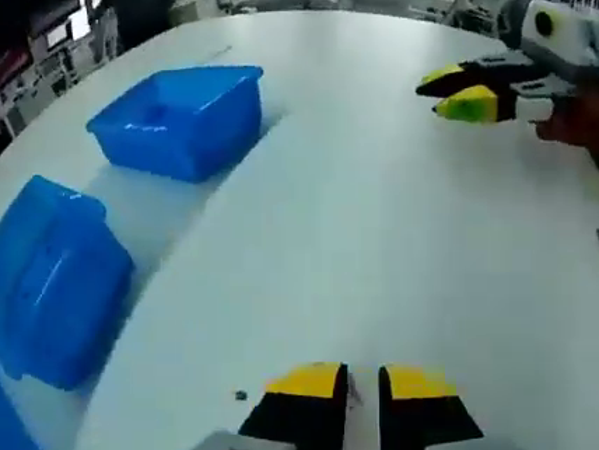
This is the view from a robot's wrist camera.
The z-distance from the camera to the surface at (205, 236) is 195 mm.
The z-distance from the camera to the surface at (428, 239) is 174 mm.
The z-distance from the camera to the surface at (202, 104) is 307 mm.
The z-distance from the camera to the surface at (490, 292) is 144 mm.
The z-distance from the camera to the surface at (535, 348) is 115 mm.
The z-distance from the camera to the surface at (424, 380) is 86 mm.
